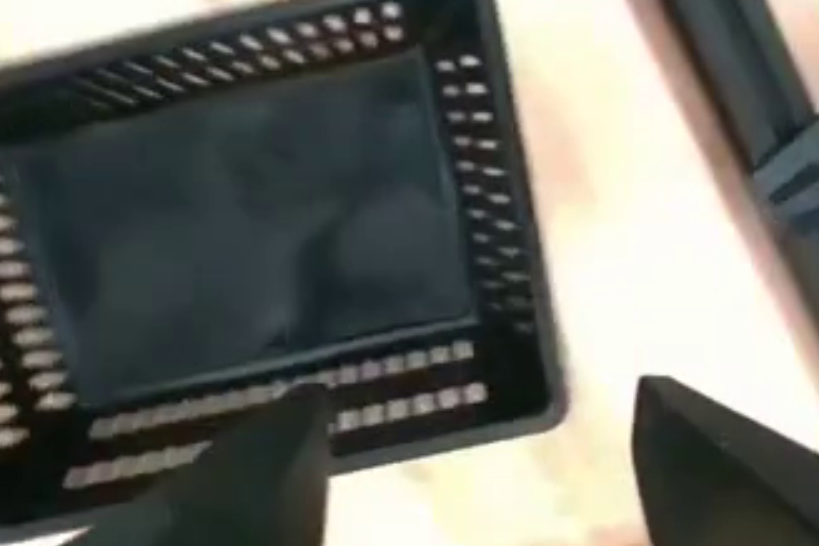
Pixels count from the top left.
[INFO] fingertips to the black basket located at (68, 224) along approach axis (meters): 0.14
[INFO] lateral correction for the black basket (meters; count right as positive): -0.11
